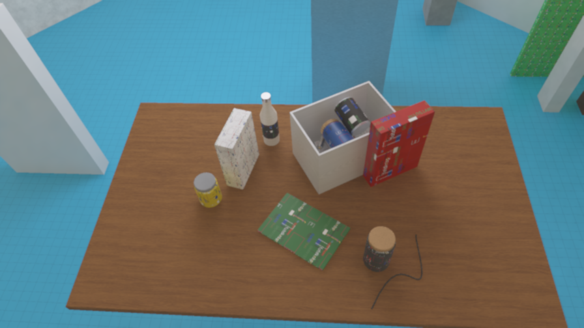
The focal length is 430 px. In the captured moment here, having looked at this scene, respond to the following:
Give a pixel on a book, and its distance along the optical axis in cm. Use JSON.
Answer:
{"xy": [304, 231], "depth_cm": 138.3}

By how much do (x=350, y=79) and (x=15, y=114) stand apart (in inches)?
72.76

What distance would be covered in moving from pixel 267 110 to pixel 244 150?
6.38 inches

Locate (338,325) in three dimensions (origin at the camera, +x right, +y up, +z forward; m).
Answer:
(0.229, -0.797, 2.126)

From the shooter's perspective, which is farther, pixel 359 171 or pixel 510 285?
pixel 359 171

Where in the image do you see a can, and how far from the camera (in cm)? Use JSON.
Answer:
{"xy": [352, 116], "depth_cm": 137.8}

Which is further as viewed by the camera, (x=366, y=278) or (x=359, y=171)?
(x=359, y=171)

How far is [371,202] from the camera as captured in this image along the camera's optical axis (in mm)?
1443

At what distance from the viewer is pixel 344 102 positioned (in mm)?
1398

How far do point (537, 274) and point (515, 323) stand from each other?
0.572ft

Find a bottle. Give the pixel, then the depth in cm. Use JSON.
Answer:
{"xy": [269, 122], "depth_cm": 149.8}

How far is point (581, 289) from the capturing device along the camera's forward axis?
217.3 centimetres

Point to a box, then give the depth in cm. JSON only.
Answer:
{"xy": [397, 142], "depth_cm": 132.8}

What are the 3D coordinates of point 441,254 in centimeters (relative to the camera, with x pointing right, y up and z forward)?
(45.8, -27.8, 132.4)

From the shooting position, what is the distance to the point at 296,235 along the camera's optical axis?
54.18 inches

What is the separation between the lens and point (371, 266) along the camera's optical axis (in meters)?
1.276

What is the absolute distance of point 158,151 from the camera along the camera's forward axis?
63.56 inches

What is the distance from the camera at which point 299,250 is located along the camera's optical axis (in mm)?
1345

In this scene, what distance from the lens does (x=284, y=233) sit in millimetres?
1381

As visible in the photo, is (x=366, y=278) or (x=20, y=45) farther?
(x=20, y=45)

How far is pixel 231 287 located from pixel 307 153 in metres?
0.477
